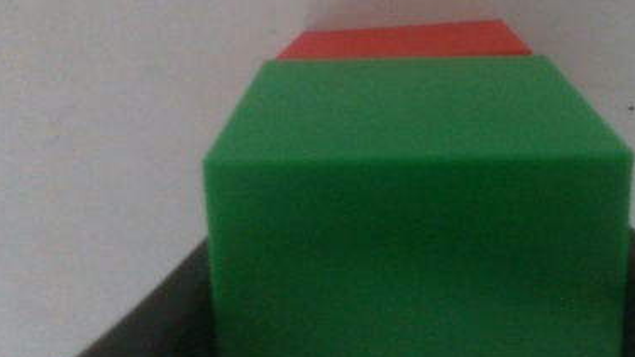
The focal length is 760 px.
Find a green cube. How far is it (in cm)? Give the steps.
Location: (419, 178)
Opposite edges: (209, 224), (627, 224)
Span in pixels = 627 − 209 = 418 px
Real span ≈ 5.3 cm
Depth = focal length × real span / span in pixels = 760 × 5.3 / 418 = 9.6 cm
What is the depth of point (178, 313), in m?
0.090
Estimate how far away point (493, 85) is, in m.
0.117
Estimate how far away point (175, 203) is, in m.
0.193
